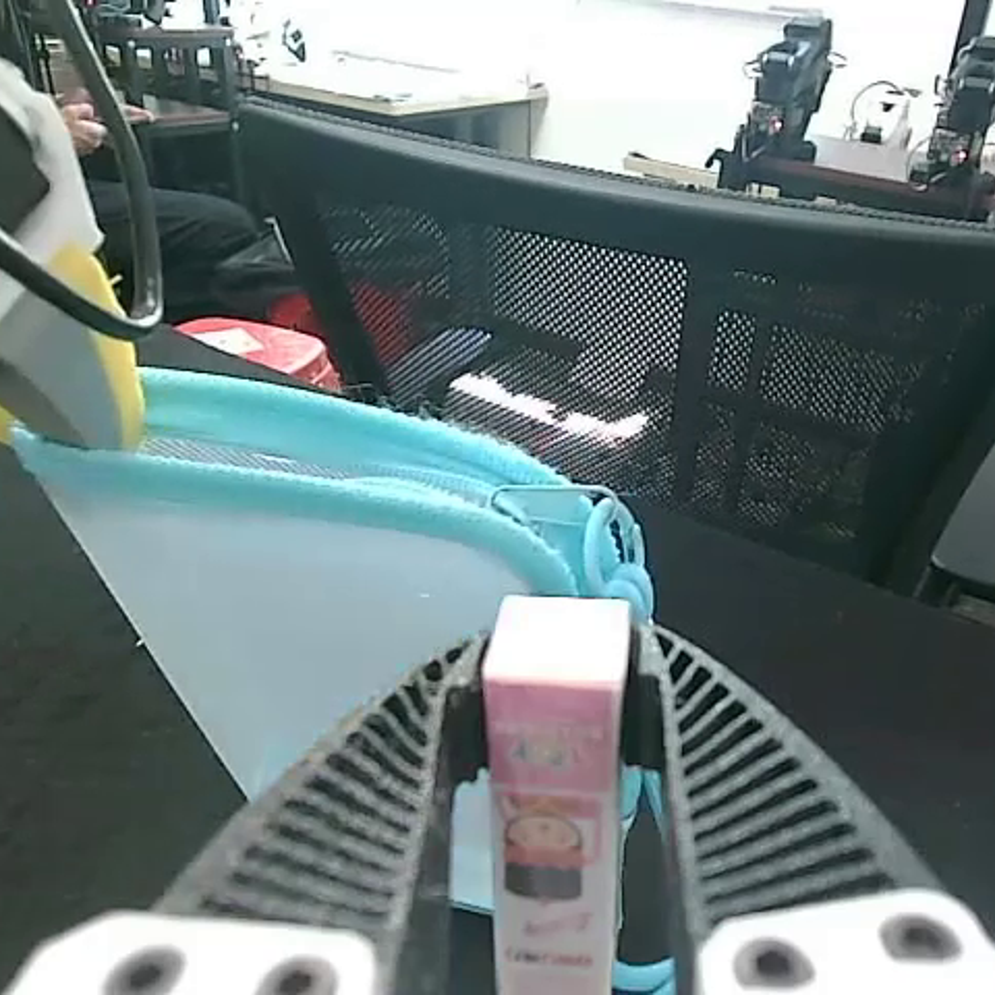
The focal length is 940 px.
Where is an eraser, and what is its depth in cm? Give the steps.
Position in the image: (556, 778)
Opposite edges: (491, 793), (618, 800)
Span in pixels = √((618 − 491)² + (800 − 793)²) = 127 px
True span ≈ 1.7 cm
Distance = focal length × true span ÷ span in pixels = 940 × 1.7 ÷ 127 = 12.6 cm
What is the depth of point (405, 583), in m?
0.20
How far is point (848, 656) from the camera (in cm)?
43.4
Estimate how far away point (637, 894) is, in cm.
31.4
